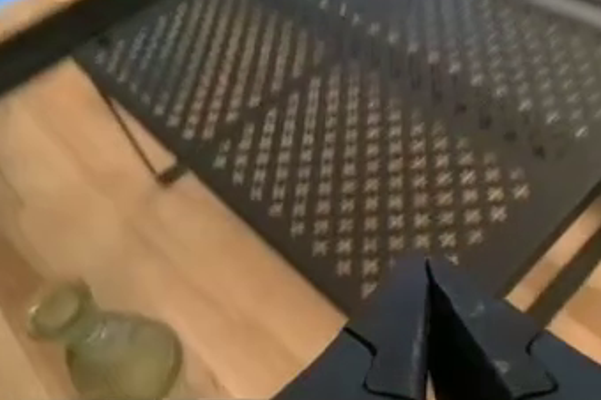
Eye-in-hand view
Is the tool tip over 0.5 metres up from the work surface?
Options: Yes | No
No
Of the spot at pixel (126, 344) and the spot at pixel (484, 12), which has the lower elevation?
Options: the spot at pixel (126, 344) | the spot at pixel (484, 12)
the spot at pixel (126, 344)
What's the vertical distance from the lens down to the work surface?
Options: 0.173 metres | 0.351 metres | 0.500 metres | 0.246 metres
0.351 metres
